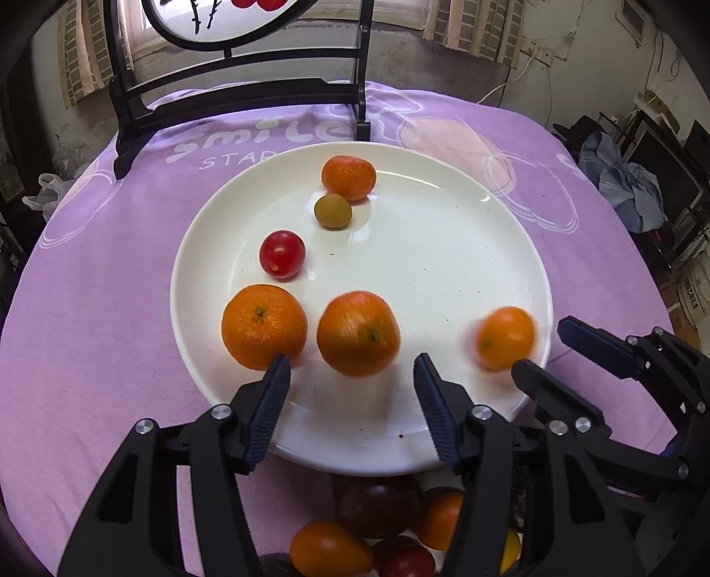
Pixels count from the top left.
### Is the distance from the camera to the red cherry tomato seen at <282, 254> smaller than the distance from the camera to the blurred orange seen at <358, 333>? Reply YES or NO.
NO

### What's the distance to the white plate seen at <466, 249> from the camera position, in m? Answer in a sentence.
The white plate seen at <466, 249> sits 0.203 meters from the camera.

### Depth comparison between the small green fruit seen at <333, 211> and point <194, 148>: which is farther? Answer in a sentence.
Comparing point <194, 148> and the small green fruit seen at <333, 211>, the more distant object is point <194, 148>.

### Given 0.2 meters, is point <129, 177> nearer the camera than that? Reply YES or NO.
NO

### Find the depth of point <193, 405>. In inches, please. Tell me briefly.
Point <193, 405> has a depth from the camera of 5.2 inches.

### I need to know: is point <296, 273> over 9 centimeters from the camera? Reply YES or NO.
YES

